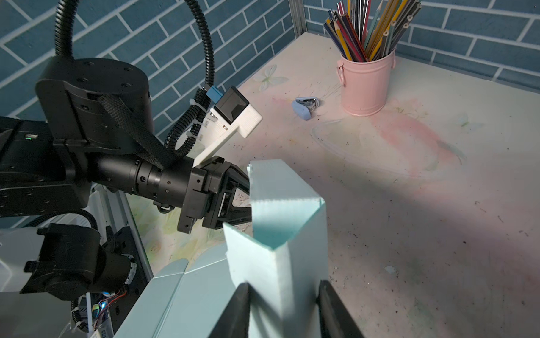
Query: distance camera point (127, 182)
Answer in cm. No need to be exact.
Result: 22cm.
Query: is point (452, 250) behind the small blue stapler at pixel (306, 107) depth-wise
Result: Nope.
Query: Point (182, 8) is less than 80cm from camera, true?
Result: Yep.
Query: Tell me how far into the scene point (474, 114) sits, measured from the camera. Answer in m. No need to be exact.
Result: 0.35m.
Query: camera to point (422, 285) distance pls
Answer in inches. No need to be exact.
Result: 10in.
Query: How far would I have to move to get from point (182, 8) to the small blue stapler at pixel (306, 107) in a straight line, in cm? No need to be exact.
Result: 38cm.
